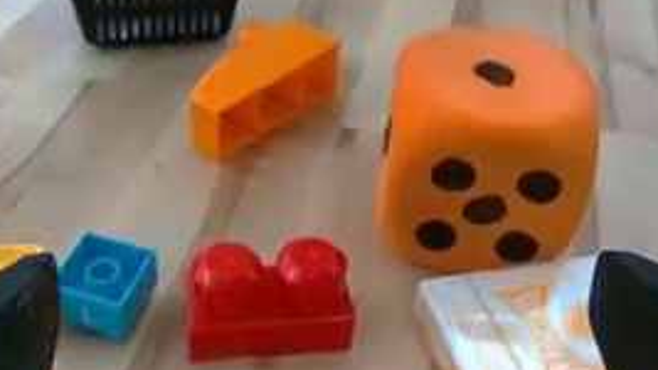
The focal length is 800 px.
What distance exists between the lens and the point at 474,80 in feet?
1.06

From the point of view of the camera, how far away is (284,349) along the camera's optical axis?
0.31 meters

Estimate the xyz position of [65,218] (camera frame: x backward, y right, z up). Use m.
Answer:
(-0.358, -0.121, -0.015)

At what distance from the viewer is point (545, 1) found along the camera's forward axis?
55.7cm

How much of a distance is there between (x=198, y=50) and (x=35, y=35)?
0.10m

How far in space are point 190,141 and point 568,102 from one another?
0.617 feet

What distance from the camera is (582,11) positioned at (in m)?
0.55

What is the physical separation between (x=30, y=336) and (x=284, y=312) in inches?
8.35

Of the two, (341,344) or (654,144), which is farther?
(654,144)

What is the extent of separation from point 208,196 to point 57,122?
100 millimetres

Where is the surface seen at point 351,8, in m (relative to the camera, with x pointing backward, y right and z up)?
(-0.528, 0.014, 0.117)

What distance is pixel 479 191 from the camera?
31.9cm

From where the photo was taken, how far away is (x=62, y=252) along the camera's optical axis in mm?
342

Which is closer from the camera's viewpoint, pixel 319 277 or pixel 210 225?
pixel 319 277

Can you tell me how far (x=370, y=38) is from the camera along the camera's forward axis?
1.646 feet

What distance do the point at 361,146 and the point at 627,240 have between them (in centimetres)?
13.3

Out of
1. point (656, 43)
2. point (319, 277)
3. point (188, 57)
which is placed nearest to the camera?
point (319, 277)

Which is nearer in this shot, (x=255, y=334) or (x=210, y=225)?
(x=255, y=334)

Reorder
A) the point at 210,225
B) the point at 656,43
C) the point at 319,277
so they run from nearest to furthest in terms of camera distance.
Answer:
1. the point at 319,277
2. the point at 210,225
3. the point at 656,43

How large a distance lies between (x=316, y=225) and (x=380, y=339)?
68mm

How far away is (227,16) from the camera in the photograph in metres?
0.47

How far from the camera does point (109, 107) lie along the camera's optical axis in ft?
1.40

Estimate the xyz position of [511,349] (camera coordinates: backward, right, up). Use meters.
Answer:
(-0.300, 0.065, -0.059)
